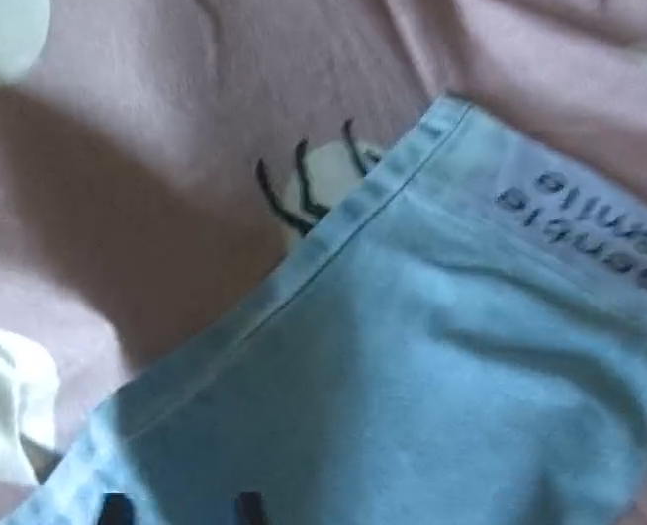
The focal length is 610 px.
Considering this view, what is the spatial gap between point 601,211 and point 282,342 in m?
0.141

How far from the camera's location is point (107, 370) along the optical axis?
199mm

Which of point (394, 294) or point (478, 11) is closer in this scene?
point (394, 294)

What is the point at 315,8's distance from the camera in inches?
9.86

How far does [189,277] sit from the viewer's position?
0.768 ft

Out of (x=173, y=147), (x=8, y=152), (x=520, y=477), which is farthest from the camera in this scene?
(x=173, y=147)

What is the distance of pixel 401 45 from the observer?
26.9cm

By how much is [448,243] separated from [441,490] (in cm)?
9.9

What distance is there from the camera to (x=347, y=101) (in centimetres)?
26.4

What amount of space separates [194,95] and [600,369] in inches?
7.16

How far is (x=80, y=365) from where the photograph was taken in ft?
0.651

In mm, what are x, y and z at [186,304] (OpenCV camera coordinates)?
(-52, 16, 228)

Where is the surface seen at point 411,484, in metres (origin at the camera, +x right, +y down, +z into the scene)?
(0.029, 0.066, 0.177)

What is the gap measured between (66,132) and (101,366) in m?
0.096

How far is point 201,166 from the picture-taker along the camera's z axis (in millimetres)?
244

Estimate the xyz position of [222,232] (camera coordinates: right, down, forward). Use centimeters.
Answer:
(-4.1, -1.2, 24.5)

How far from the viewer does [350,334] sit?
0.221m

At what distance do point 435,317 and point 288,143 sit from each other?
0.318 feet

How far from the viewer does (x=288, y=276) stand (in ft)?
0.797

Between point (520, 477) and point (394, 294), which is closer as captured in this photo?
point (520, 477)

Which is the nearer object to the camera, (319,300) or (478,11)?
(319,300)

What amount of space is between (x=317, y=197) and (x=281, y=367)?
81 millimetres

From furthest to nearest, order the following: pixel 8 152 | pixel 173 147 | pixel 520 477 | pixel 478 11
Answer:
pixel 478 11 → pixel 173 147 → pixel 8 152 → pixel 520 477
